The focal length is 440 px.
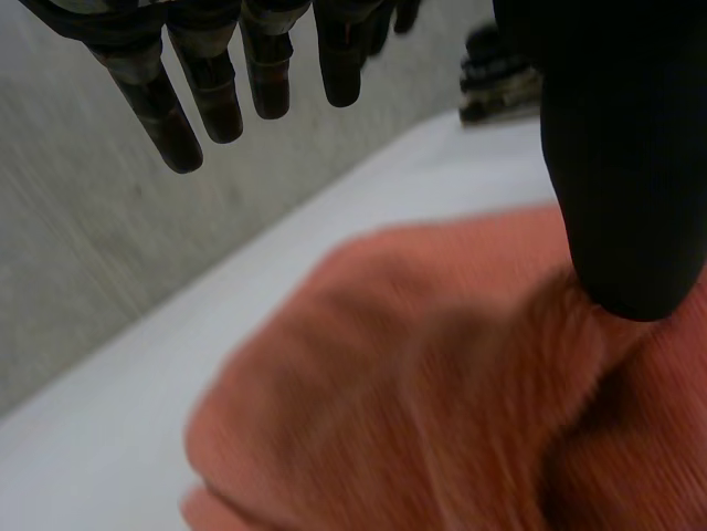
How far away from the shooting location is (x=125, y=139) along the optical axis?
0.583 metres

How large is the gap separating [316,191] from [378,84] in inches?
10.16

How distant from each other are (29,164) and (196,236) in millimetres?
216

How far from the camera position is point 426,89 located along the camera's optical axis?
91.4cm

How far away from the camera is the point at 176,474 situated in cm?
24.4

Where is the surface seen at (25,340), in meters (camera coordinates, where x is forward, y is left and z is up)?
(0.527, 0.403, -0.087)

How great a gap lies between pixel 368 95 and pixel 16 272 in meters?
0.627

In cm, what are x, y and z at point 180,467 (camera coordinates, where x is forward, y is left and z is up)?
(24.8, 10.0, -11.4)

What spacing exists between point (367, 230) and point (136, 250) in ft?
1.142

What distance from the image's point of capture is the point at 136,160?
59.1cm

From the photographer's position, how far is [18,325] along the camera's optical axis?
0.522 metres

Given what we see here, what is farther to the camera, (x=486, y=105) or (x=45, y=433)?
(x=486, y=105)

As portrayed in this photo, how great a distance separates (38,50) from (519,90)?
1.924 feet

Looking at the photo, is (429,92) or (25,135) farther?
(429,92)

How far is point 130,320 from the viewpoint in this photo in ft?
1.957

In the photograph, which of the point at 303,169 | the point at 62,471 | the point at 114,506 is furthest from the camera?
the point at 303,169

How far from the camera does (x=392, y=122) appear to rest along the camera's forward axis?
2.826 feet

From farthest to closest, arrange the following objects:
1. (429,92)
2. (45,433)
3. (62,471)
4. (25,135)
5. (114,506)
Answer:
(429,92), (25,135), (45,433), (62,471), (114,506)

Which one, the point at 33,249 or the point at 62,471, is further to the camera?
the point at 33,249

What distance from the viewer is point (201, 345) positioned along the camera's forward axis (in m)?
0.397

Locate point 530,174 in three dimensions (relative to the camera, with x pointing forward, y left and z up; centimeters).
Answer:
(37.1, -15.1, 8.2)

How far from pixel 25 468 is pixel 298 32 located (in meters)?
0.701

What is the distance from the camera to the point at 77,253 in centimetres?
55.6
